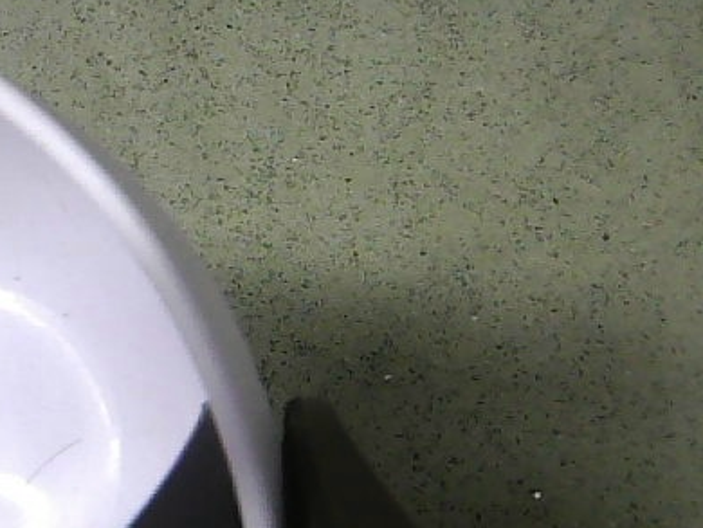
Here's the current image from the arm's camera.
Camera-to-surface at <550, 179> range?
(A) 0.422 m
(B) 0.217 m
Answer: A
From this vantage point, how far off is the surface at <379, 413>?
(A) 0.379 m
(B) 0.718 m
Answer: A
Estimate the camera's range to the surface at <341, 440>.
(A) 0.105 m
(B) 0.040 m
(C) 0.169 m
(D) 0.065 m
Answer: A
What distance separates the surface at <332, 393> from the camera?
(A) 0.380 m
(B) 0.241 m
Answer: A
